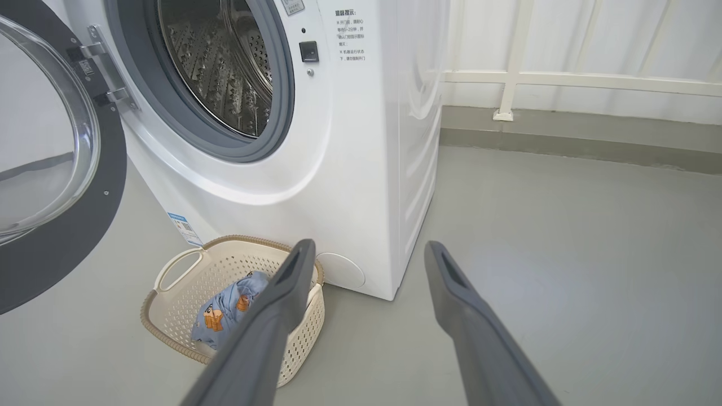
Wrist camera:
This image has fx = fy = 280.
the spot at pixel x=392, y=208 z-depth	16 in.
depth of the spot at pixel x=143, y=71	18 in.
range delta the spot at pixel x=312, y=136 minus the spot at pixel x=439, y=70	-7 in.
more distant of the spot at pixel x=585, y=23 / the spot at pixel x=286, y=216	The spot at pixel x=585, y=23.
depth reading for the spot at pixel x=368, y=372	18 in.
